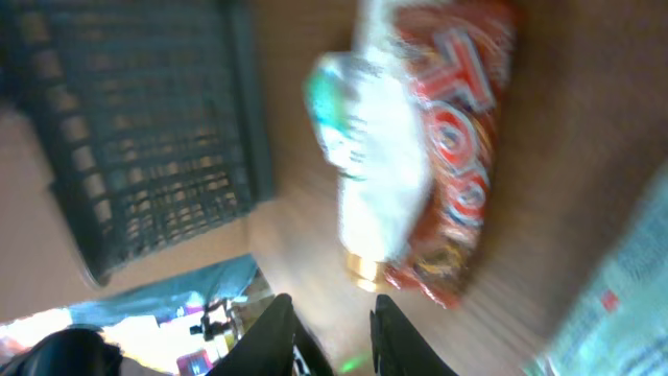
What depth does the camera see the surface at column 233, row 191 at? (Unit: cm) The camera is 53.3 cm from the surface at column 233, row 191.
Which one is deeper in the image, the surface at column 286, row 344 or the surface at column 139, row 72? The surface at column 139, row 72 lies farther out.
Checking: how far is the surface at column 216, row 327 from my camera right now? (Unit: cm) The camera is 205.1 cm from the surface at column 216, row 327.
